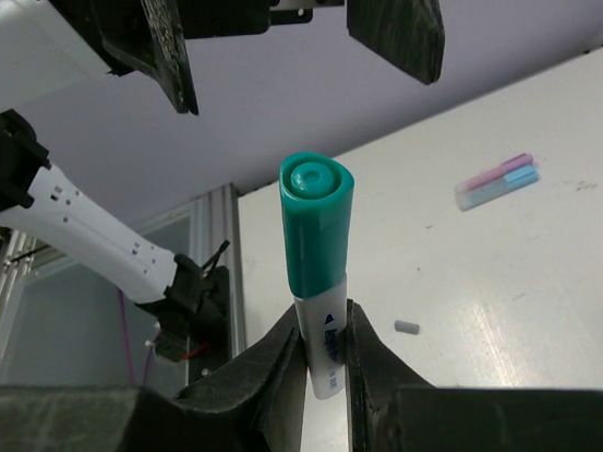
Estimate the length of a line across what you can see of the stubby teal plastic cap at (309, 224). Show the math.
True size ~ 1.1 cm
Endpoints: (283, 226), (349, 222)
Size in the image = sqrt((349 - 283)**2 + (226 - 222)**2) = 66 px
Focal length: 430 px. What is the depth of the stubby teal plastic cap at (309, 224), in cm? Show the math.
Distance = focal length * true size / size in the image = 430 * 1.1 / 66 = 7.2 cm
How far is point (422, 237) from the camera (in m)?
0.631
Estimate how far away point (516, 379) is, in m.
0.488
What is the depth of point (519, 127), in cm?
67.5
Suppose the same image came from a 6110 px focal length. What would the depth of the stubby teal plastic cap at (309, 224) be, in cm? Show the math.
Distance = focal length * true size / size in the image = 6110 * 1.1 / 66 = 101.8 cm
